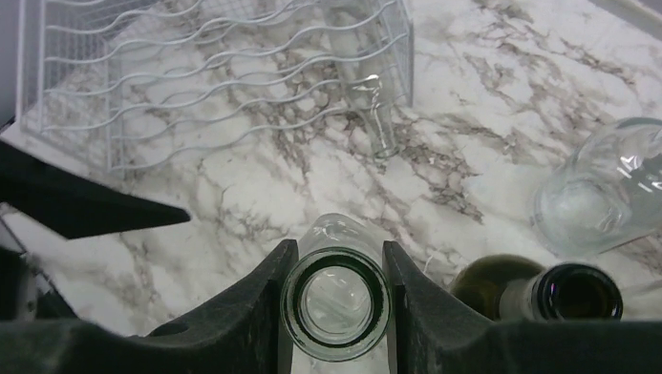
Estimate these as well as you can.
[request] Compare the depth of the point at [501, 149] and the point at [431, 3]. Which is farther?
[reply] The point at [431, 3]
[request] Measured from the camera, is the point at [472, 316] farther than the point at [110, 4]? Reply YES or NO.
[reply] NO
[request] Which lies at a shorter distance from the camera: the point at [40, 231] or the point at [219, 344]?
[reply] The point at [219, 344]
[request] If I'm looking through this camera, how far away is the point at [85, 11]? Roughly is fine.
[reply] Around 583 millimetres
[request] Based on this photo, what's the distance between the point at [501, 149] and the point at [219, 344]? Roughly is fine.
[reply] Around 459 millimetres
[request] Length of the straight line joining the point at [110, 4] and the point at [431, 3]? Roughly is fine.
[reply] Around 446 millimetres
